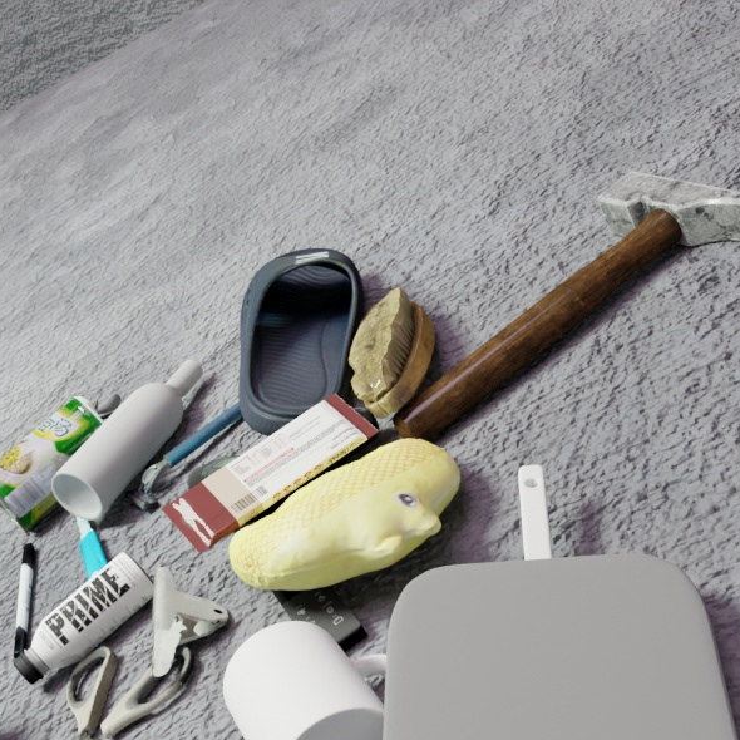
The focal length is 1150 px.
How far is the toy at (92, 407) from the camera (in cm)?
115.9
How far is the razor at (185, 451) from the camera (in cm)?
99.7
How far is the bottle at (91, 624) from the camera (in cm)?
85.4
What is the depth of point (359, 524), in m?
0.73
